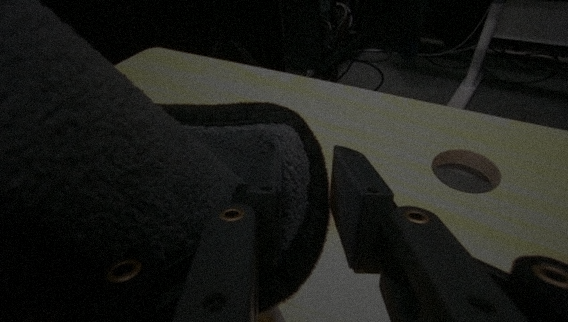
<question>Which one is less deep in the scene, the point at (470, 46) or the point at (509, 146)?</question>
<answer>the point at (509, 146)</answer>
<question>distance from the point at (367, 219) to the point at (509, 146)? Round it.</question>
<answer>25 centimetres</answer>
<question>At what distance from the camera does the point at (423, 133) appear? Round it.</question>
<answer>27 centimetres</answer>
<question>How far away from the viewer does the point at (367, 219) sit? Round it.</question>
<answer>7 centimetres</answer>
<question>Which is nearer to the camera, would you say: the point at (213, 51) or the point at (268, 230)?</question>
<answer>the point at (268, 230)</answer>
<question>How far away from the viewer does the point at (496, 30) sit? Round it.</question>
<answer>118 centimetres</answer>
